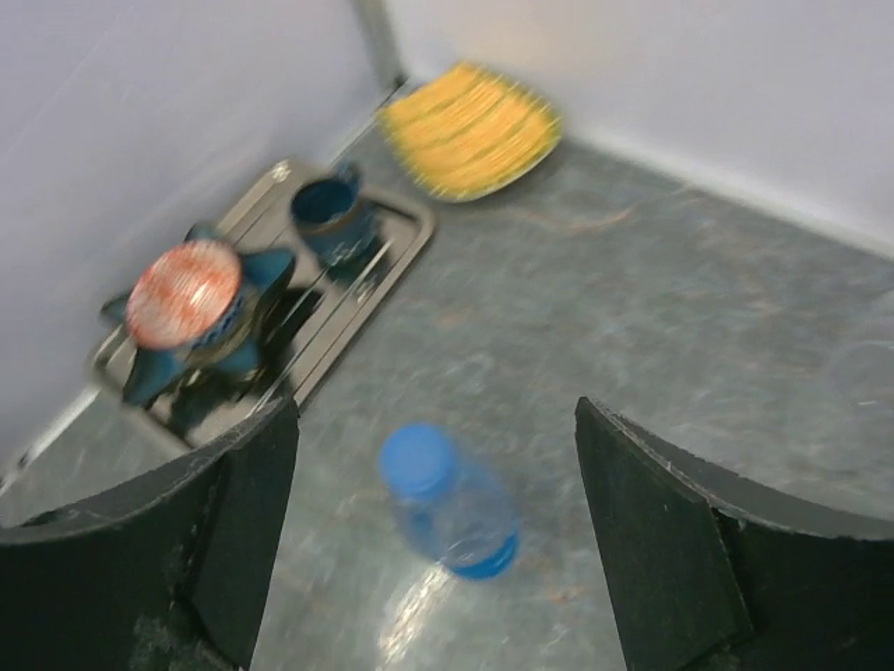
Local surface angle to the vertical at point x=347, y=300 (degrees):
87 deg
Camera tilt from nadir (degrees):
31 deg
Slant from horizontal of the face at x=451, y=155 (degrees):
12 deg
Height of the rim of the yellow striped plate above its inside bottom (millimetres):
24 mm
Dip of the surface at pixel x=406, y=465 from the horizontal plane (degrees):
3 deg
